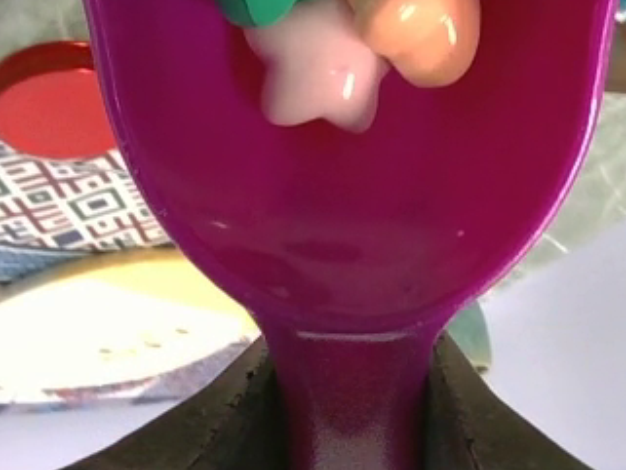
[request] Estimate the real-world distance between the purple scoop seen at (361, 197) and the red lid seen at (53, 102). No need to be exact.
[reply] 25 cm.
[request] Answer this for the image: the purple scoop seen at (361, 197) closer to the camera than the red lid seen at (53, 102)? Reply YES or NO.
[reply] YES.
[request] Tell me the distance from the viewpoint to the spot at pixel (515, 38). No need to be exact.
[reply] 9 cm.
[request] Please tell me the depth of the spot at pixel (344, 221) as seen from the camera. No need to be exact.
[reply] 10 cm.
